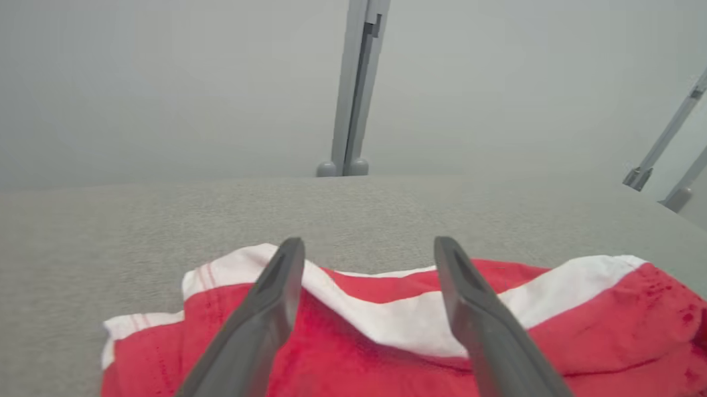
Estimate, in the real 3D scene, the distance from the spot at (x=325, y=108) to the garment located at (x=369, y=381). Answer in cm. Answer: 52.5 centimeters
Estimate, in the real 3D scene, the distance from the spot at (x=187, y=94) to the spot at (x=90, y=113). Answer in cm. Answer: 13.7 centimeters
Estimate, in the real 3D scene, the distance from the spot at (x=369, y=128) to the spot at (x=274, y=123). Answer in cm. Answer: 18.6 centimeters
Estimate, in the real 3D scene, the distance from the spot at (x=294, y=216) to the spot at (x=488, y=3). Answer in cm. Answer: 55.7 centimeters
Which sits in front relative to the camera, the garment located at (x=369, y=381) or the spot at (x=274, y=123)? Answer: The garment located at (x=369, y=381)
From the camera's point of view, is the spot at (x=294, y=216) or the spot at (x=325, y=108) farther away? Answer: The spot at (x=325, y=108)
